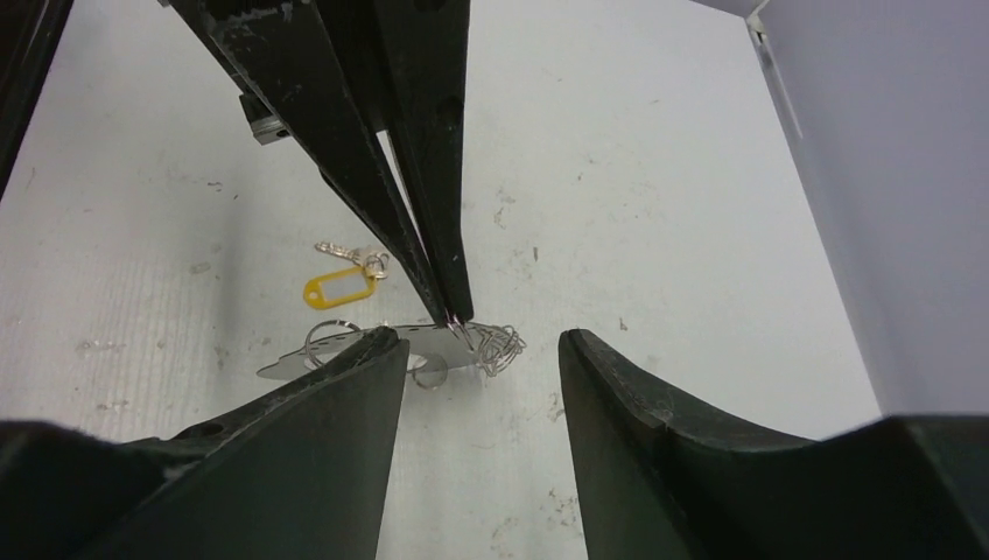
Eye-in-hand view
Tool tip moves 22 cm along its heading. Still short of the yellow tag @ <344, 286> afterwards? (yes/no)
No.
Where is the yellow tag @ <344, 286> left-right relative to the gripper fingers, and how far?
Roughly 96 mm to the left for the yellow tag @ <344, 286>.
